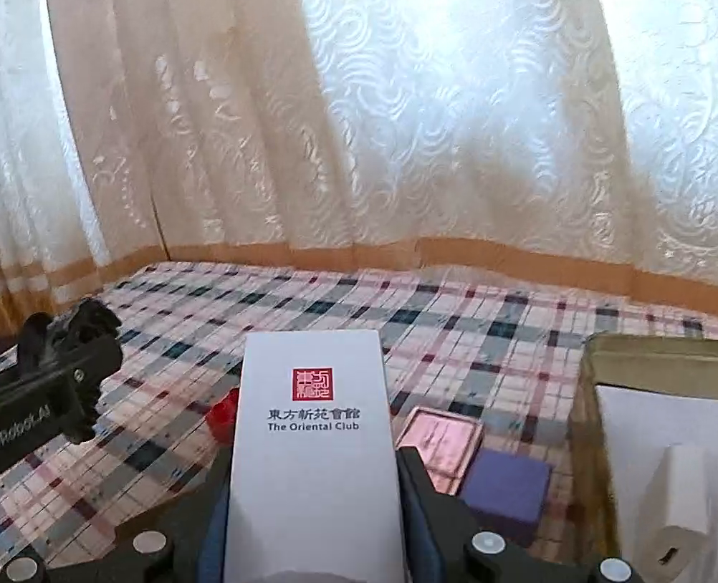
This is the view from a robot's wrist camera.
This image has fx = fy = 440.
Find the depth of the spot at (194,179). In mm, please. The depth is 523mm.
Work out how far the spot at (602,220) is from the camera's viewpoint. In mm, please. 340mm or so.
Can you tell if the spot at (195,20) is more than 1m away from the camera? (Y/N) N
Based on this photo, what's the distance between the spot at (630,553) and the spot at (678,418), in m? 0.102m
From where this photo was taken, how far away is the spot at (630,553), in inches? It's roughly 5.4in from the lens.
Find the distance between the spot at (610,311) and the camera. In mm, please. Close to 343mm.
